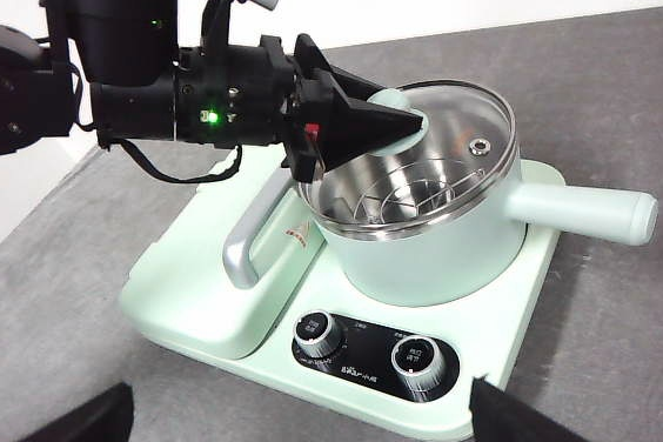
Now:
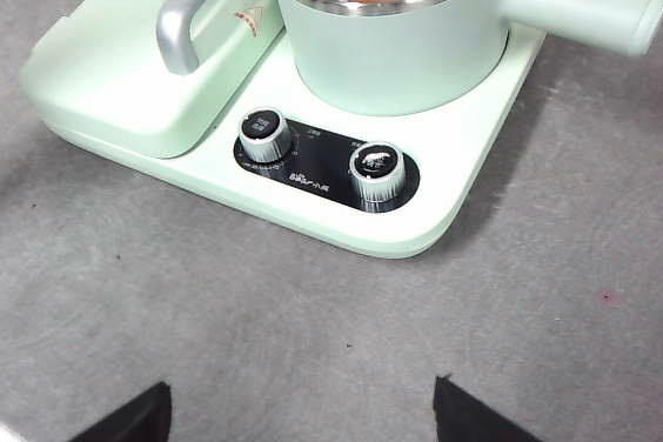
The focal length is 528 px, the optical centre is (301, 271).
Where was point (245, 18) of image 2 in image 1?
[294, 234]
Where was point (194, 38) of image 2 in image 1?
[253, 257]
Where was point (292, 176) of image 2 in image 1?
[343, 369]
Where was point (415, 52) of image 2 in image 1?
[436, 258]
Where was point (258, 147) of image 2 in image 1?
[311, 346]
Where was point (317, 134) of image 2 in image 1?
[364, 327]
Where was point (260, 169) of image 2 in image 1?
[315, 364]
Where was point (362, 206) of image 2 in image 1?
[410, 395]
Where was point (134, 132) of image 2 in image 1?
[208, 341]
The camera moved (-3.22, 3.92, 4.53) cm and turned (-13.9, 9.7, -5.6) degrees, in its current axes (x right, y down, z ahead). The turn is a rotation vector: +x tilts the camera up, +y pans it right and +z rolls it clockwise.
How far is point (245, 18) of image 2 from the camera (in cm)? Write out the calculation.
Same point in image 1: (294, 234)
Lens distortion: small
Corrected for the turn = (294, 234) rotated by (13.9, -9.7, 5.6) degrees = (211, 93)
Parallax in y = 93 − 18 = 75 px
Pixels from centre = 93 − 271 = -178 px
Depth = (focal length × move down − pixels from centre × move ahead) ÷ parallax = (528 × 3.92 − (-178) × 4.53) ÷ 75 = (2069.76 − (-806.34)) ÷ 75 = 2876.1 ÷ 75 = 38.3 cm
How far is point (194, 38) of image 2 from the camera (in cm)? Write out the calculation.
Same point in image 1: (253, 257)
Lens distortion: small
Corrected for the turn = (253, 257) rotated by (13.9, -9.7, 5.6) degrees = (165, 113)
Parallax in y = 113 − 38 = 75 px
Pixels from centre = 113 − 271 = -158 px
Depth = (focal length × move down − pixels from centre × move ahead) ÷ parallax = (528 × 3.92 − (-158) × 4.53) ÷ 75 = (2069.76 − (-715.74)) ÷ 75 = 2785.5 ÷ 75 = 37.1 cm
